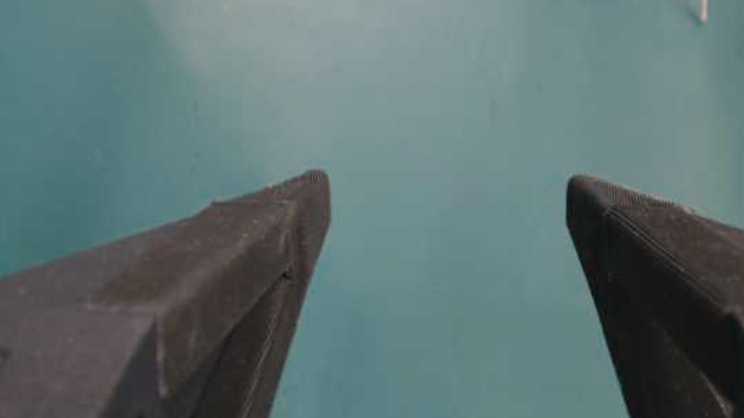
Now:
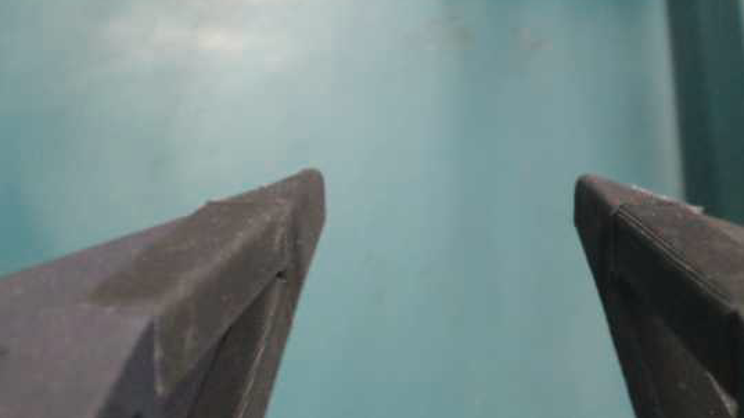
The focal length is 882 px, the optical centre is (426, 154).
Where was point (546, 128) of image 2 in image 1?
out of view
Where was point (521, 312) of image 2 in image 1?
[627, 136]
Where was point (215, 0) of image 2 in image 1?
out of view
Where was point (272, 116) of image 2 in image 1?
out of view
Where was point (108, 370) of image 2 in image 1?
on the gripper
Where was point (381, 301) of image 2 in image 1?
[489, 120]
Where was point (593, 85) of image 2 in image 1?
out of view
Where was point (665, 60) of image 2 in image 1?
out of view
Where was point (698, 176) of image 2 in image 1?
out of view
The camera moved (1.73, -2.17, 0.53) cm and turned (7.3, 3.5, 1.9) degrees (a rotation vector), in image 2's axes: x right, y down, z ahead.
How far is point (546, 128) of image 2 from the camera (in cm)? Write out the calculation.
In image 1: out of view, so can't triangulate
Estimated depth ≈ 32.3 cm
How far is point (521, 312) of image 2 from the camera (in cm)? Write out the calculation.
In image 1: (627, 136)
Lens distortion: small
With the camera's turn undone = (627, 136) rotated by (-7.3, -3.5, -1.9) degrees = (573, 243)
Disparity in y = 243 − 312 = -69 px
Pixels from centre = 243 − 154 = 89 px
Depth = (focal length × move down − pixels from centre × move ahead) / disparity = (882 × (-2.17) − 89 × 0.53) / (-69) = (-1913.94 − 47.17) / (-69) = -1961.11 / (-69) = 28.4 cm
